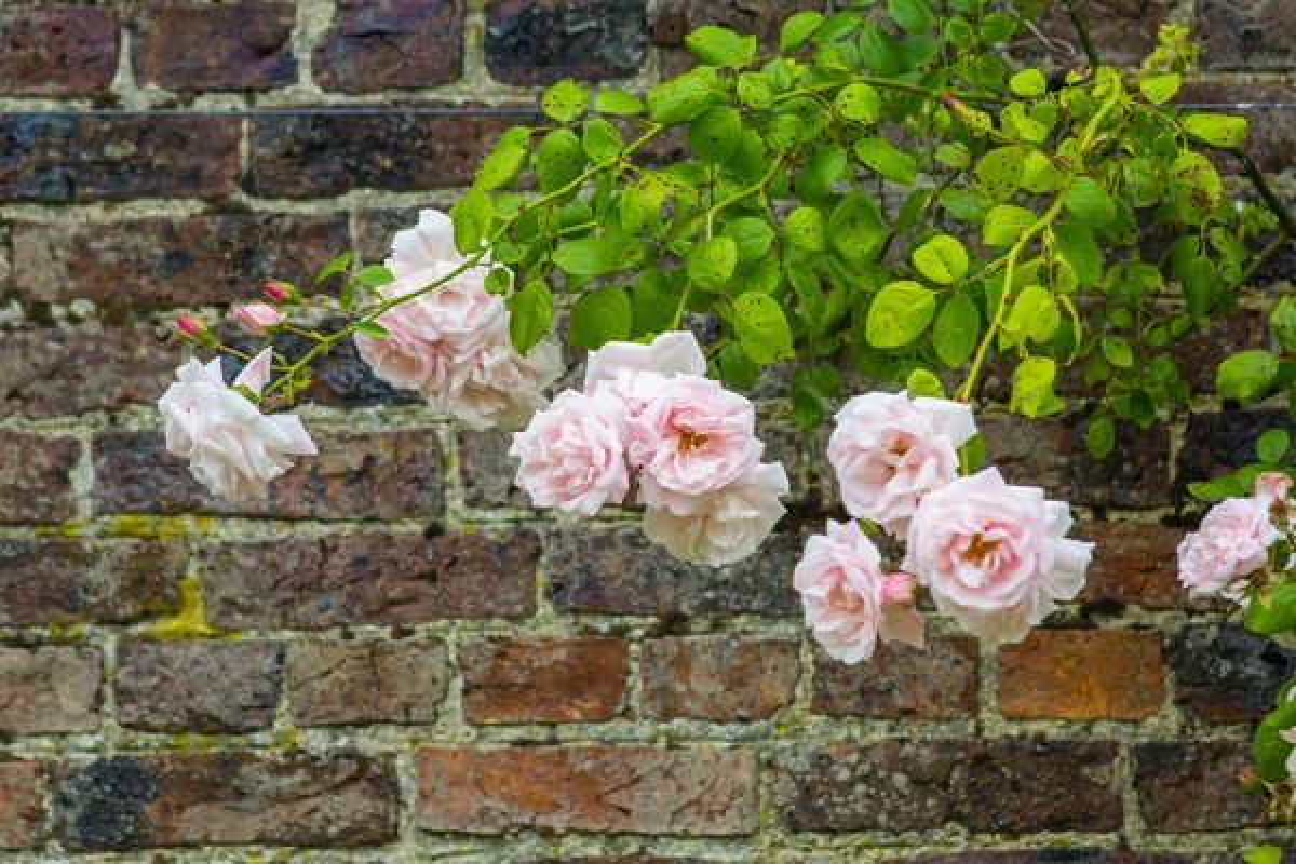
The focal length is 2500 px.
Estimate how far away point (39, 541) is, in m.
1.809
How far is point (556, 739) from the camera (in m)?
1.804
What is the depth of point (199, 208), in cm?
180.3
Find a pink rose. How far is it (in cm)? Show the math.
Position in the image: (994, 556)
Opposite edges: (914, 515), (1078, 592)
Size in the image = √((1078 − 914)² + (592 − 515)²) = 181 px
Real size ≈ 8.8 cm
Depth = focal length × real size / size in the image = 2500 × 8.8 / 181 = 121.5 cm
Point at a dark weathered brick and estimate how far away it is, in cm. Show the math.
Position in the image: (297, 491)
Opposite edges: (98, 478), (439, 478)
Size in the image = 439 − 98 = 341 px
Real size ≈ 24.6 cm
Depth = focal length × real size / size in the image = 2500 × 24.6 / 341 = 180.4 cm
